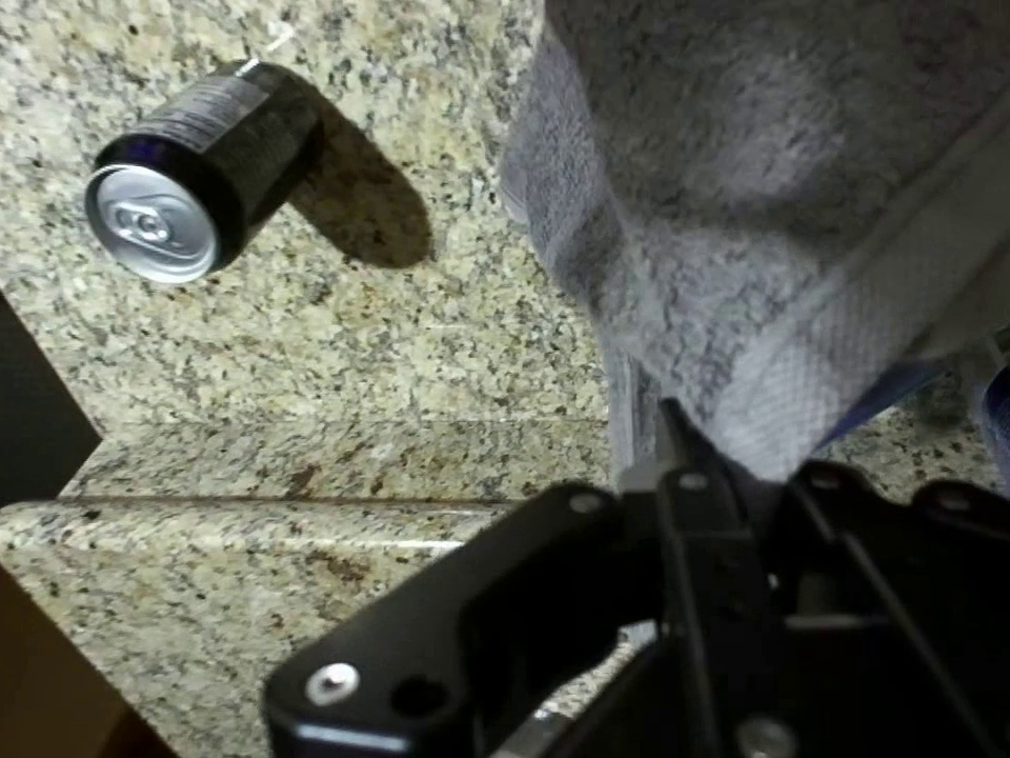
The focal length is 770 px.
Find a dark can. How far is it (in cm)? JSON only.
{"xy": [186, 174], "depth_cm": 31.2}
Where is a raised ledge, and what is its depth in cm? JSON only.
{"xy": [251, 523], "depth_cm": 47.5}
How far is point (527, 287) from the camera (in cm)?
46.8
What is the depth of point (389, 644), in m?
0.089
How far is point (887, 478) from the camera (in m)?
0.500
